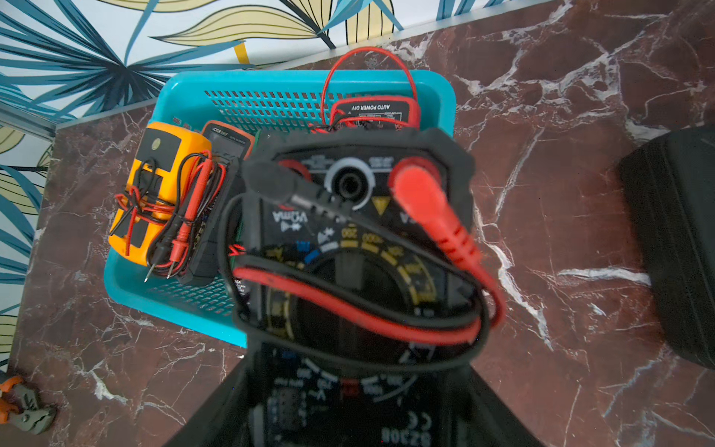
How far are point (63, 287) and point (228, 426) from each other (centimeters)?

61.1

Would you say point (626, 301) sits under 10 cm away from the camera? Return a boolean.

False

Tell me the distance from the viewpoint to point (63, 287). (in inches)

17.3

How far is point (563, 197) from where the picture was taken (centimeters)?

28.2

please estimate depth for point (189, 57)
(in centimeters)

42.2

